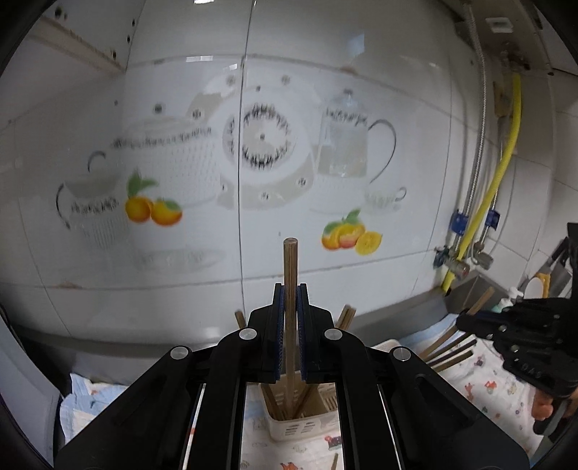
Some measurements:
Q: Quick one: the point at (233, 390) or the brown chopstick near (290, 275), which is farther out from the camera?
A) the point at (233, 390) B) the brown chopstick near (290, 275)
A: B
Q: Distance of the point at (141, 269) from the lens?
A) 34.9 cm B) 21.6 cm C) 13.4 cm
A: B
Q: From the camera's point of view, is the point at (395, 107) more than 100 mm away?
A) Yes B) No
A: A
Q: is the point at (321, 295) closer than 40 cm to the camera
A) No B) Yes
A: B
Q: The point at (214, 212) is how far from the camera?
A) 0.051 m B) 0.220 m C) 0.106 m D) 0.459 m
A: B
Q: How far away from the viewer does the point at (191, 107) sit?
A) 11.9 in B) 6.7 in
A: B
